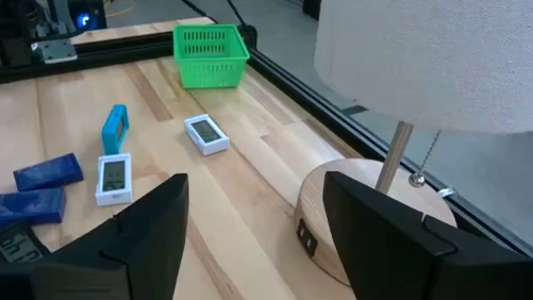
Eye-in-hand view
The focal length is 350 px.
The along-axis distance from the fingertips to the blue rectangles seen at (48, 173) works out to 22.6 centimetres.
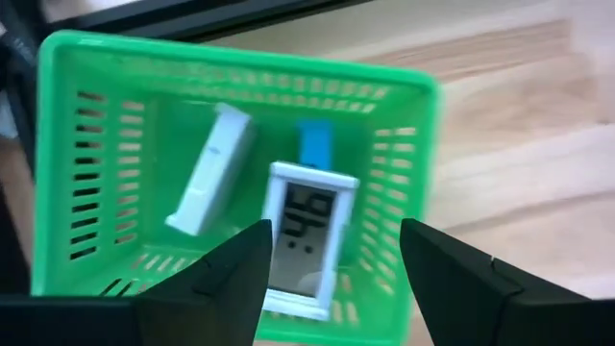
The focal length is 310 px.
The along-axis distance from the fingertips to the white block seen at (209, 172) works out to 3.6 centimetres.
